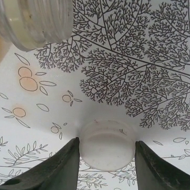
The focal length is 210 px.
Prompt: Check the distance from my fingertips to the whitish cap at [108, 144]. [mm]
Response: 13

